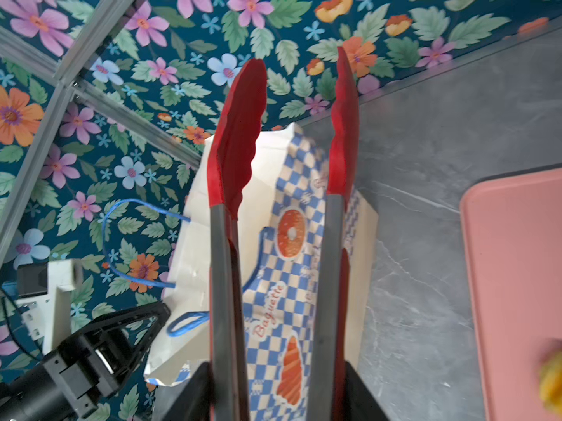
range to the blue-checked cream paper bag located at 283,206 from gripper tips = 17.9 cm.
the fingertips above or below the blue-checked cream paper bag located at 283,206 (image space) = Below.
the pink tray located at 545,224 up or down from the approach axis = Down.
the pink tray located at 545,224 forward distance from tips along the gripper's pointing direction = 22.5 cm.
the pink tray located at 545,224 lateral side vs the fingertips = Right.
